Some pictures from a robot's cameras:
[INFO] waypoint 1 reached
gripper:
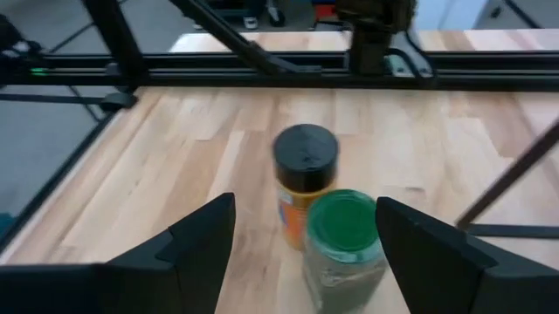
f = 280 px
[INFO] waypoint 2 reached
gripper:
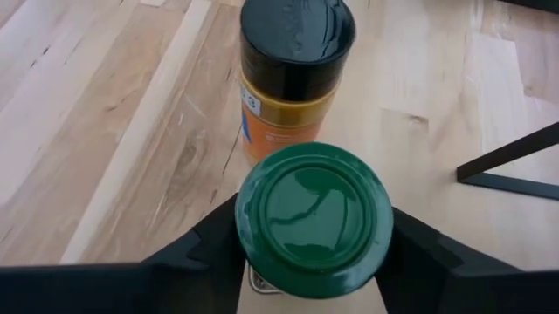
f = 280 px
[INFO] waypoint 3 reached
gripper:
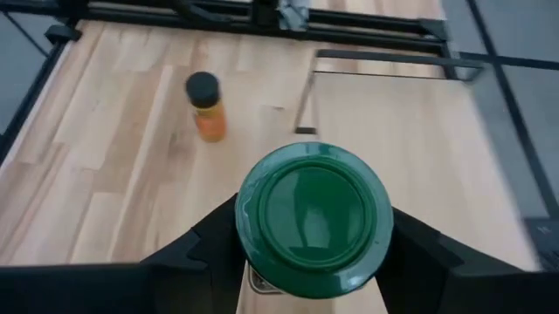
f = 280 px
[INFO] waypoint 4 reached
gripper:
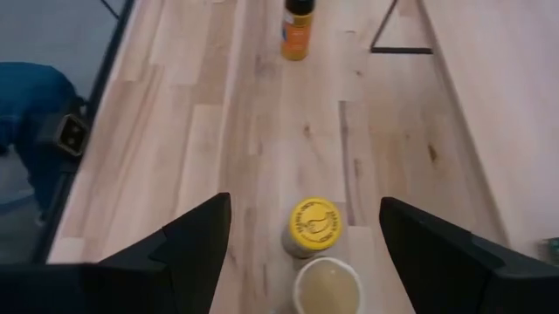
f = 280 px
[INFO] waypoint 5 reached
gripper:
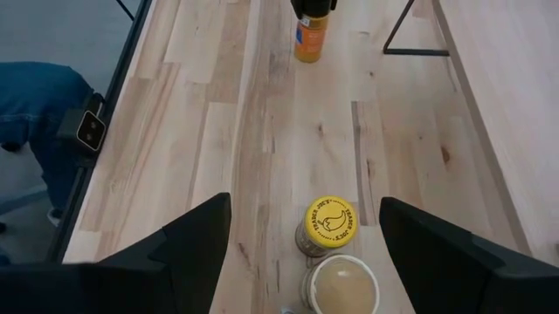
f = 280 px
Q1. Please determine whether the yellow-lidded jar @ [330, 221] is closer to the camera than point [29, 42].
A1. yes

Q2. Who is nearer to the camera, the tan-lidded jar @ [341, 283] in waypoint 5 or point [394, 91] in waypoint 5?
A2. tan-lidded jar @ [341, 283] in waypoint 5

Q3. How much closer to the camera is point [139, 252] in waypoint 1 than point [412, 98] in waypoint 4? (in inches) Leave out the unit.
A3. 15.6

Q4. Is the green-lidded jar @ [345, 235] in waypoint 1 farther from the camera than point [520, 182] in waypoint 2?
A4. no

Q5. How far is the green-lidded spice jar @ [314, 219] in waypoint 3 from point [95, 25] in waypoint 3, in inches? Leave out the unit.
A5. 25.8

